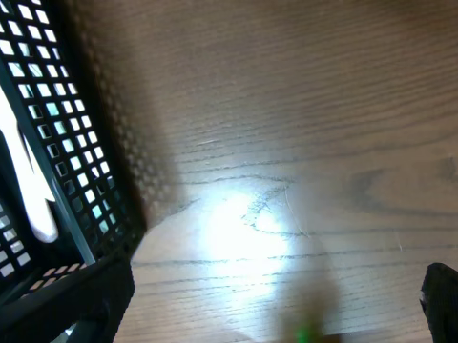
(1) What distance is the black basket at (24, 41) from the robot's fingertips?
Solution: 0.208 m.
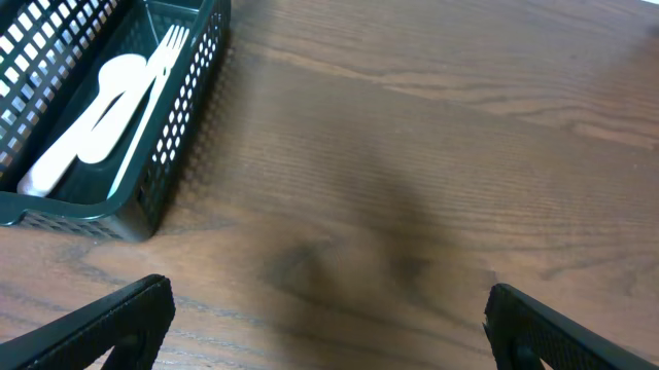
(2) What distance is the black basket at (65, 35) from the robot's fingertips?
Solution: 0.309 m.
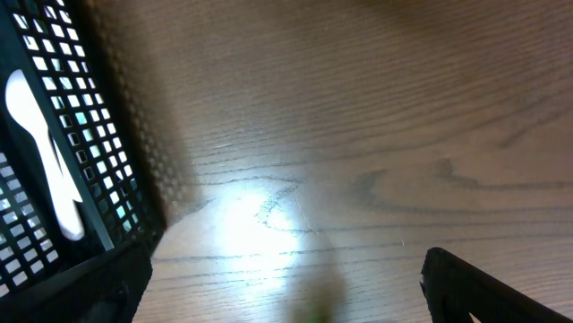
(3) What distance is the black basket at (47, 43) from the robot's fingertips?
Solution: 0.209 m.
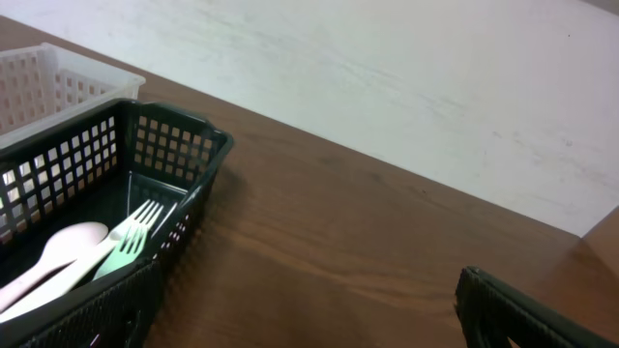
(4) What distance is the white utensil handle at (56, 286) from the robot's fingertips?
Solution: 0.220 m.
